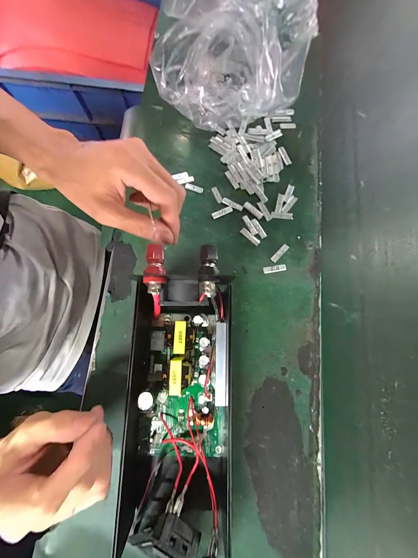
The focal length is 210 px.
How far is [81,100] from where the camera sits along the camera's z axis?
0.52 meters

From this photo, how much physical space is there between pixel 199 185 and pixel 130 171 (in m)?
0.15

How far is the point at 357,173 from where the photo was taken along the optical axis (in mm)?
916

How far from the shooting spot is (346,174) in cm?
93.6

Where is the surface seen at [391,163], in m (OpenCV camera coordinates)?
(0.716, -0.455, 0.833)

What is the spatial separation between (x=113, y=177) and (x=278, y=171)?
23.8cm

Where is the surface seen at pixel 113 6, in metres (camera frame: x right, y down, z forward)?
(-0.262, -0.742, 0.578)

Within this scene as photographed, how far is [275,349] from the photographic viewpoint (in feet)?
0.87

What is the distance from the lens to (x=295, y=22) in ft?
0.99

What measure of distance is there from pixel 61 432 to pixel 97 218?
0.17m

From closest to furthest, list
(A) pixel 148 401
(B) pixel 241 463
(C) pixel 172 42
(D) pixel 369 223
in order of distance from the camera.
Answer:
(A) pixel 148 401, (B) pixel 241 463, (C) pixel 172 42, (D) pixel 369 223

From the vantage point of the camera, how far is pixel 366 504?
786 millimetres

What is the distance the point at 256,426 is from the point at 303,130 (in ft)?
1.38

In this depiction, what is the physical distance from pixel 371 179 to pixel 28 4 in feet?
4.25

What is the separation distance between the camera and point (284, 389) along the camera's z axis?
25.6cm

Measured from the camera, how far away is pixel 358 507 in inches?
30.97

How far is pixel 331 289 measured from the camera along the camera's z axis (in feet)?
3.43

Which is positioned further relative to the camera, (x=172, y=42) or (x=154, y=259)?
(x=172, y=42)

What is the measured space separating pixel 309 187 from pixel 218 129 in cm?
16.1

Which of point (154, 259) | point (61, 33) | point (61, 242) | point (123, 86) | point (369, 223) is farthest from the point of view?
point (369, 223)

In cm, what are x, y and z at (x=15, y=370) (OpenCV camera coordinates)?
(-30.3, 14.2, 33.1)

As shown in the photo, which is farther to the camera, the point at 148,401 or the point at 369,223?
the point at 369,223

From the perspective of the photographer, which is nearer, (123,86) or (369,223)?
(123,86)
